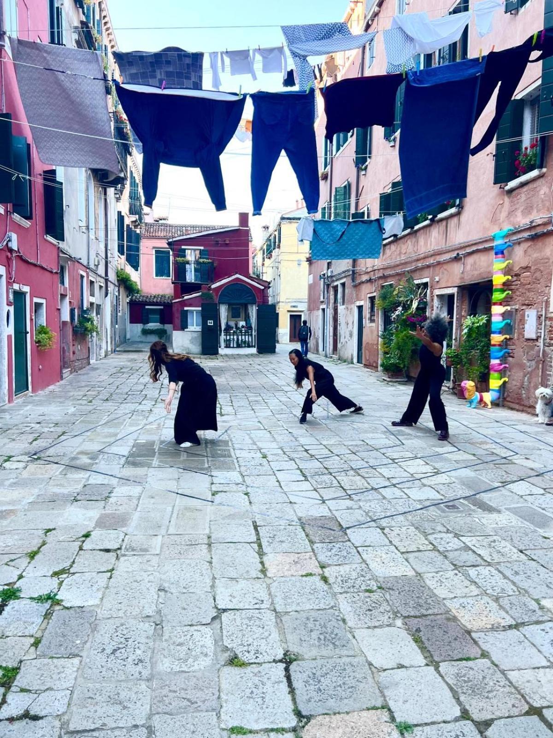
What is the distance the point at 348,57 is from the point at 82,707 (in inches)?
837

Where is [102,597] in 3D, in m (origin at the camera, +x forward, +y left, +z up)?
(3.17, 1.00, -1.31)

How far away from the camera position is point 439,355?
7488 millimetres

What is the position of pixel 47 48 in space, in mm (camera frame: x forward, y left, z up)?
(7016, 2914, 4081)

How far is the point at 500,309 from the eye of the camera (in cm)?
952

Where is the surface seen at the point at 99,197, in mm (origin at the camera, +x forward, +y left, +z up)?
(19766, 6340, 6142)

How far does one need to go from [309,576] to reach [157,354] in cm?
402

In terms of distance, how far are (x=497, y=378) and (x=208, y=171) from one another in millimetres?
6003

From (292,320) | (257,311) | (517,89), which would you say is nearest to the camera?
(517,89)

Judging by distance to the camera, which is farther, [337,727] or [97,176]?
[97,176]

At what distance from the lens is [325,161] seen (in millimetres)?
22453

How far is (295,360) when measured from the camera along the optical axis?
27.4 ft

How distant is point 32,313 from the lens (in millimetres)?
11461

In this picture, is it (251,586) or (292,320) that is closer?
(251,586)

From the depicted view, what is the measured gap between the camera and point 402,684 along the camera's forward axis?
7.97 feet

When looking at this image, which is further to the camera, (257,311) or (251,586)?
(257,311)

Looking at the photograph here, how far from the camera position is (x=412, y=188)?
7777 millimetres

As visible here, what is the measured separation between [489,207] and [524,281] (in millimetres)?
1850

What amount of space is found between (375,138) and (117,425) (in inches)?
500

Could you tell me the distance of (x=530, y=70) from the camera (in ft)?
29.1

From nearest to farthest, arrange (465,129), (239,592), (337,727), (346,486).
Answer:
(337,727), (239,592), (346,486), (465,129)

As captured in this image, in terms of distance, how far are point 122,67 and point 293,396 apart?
6.65 m

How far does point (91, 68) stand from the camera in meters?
7.08
